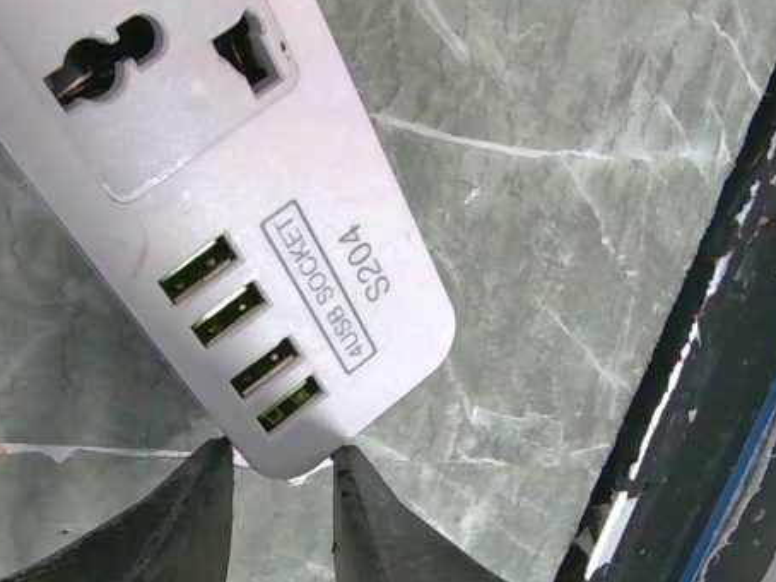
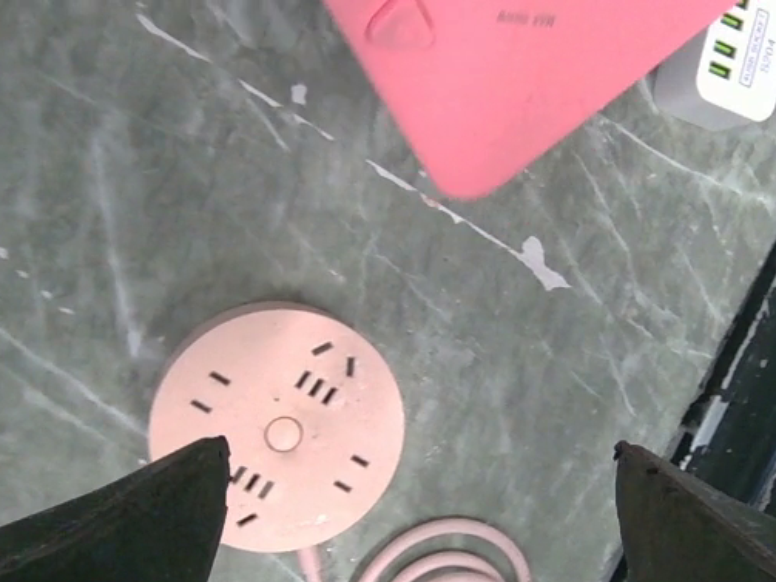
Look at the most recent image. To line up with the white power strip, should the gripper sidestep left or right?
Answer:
right
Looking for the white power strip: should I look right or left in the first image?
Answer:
left
